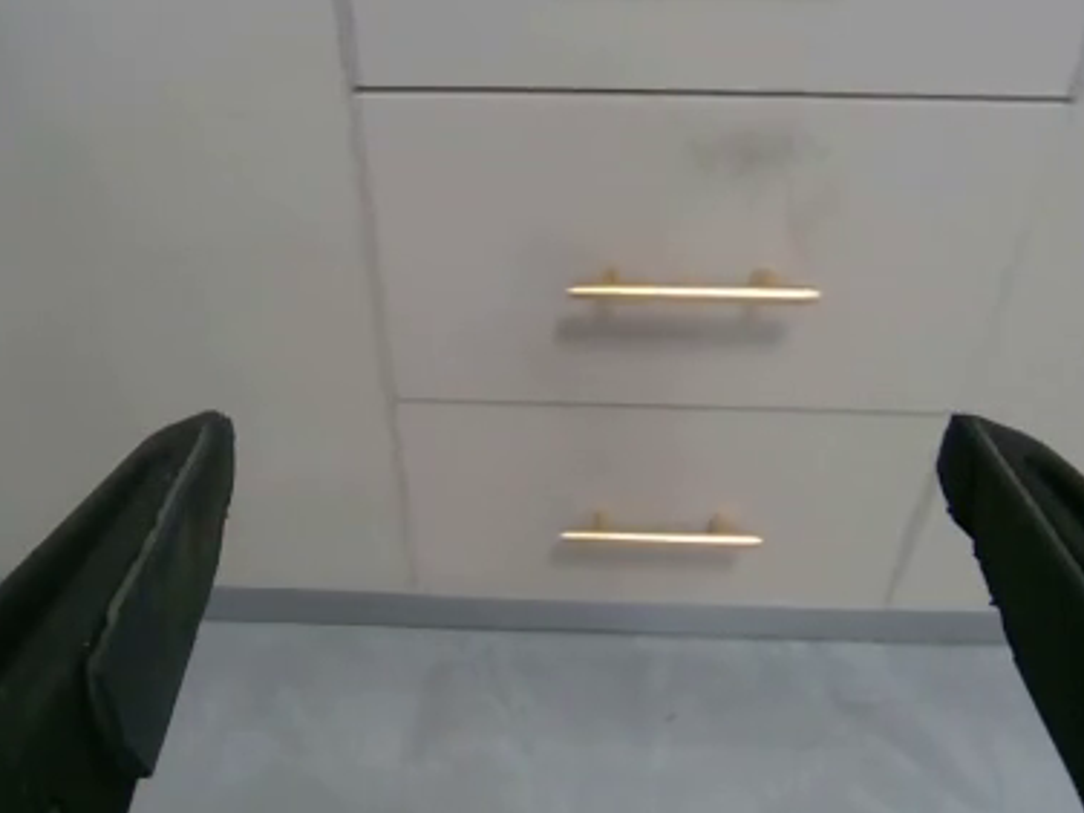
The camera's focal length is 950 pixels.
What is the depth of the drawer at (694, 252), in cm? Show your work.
Actual size ≈ 40.5 cm
Opposite edges: (379, 248), (1011, 257)
Size in the image = √((1011 − 379)² + (257 − 248)²) = 632 px
Depth = focal length × actual size / size in the image = 950 × 40.5 / 632 = 60.9 cm
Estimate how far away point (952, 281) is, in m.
0.614
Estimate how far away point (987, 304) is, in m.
0.625
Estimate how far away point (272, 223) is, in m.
0.593
